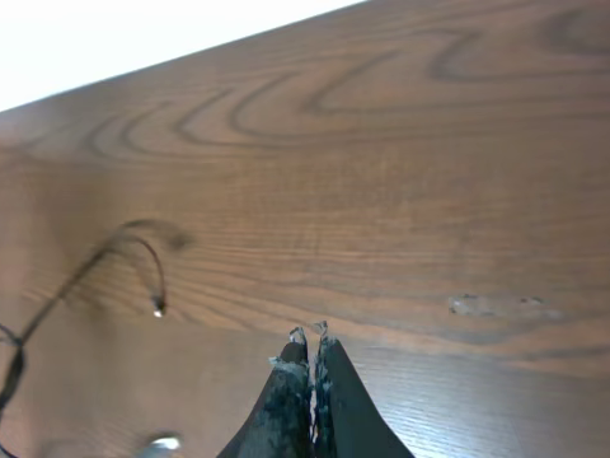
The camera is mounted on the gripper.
From this vantage point, how far off is the surface at x=181, y=125 (cm)? Answer in JSON.
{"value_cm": 54.4}
What is the Euclidean distance between the surface at x=193, y=167 and the surface at x=139, y=248 (cm)? Answer in JSON.
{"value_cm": 13.5}
What distance separates the surface at x=139, y=36 from the camera (cm)? Answer in JSON.
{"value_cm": 52.3}
please estimate depth for the surface at x=139, y=248
Use cm. Answer in JSON.
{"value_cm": 54.9}
Guess how far the surface at x=193, y=167 is from the lens. Use cm. Answer in JSON.
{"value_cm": 52.2}
What depth does the camera see the surface at x=257, y=367 at (cm)? Answer in JSON.
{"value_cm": 43.6}
Estimate depth: the surface at x=268, y=256. Use cm. Answer in JSON.
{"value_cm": 44.8}
the depth at the surface at x=389, y=32 (cm)? Answer in JSON.
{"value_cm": 41.5}
